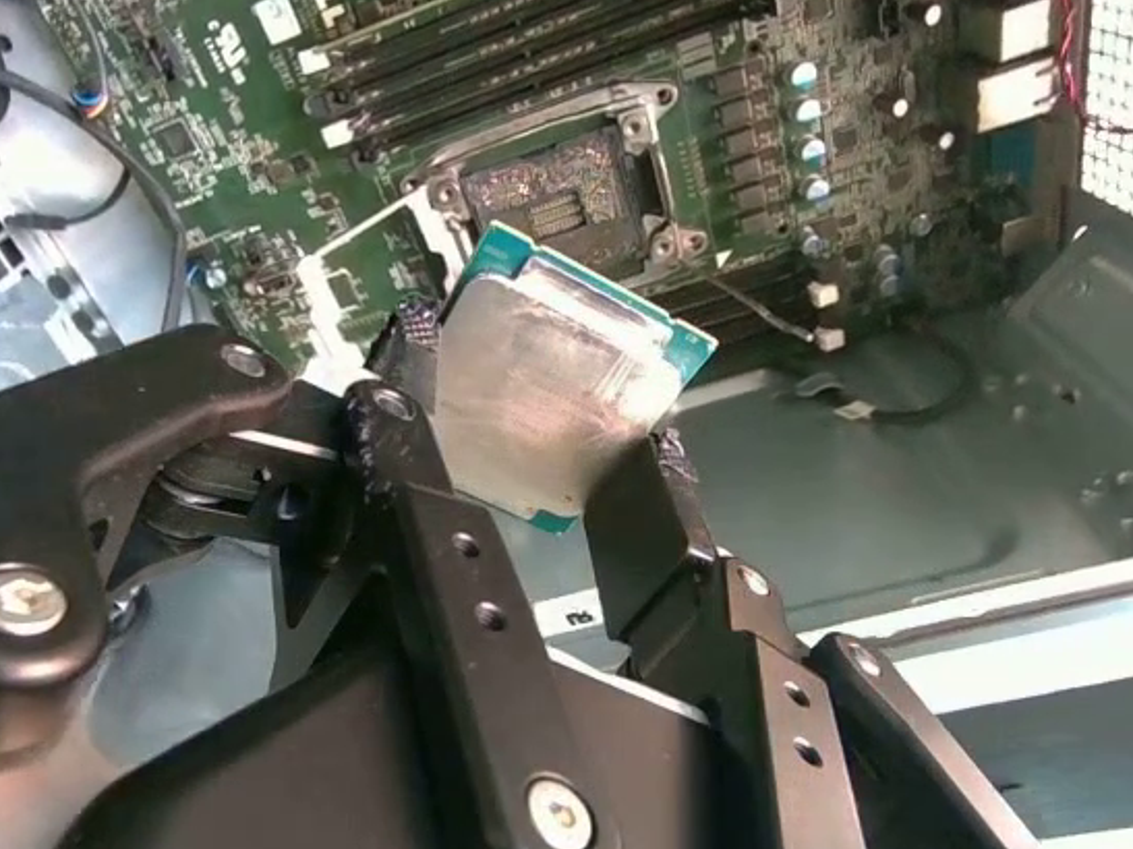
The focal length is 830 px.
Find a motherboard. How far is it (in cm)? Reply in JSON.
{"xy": [775, 135], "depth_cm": 28.9}
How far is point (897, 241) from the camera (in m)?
0.31
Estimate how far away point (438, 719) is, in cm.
6.9
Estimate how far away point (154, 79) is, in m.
0.28
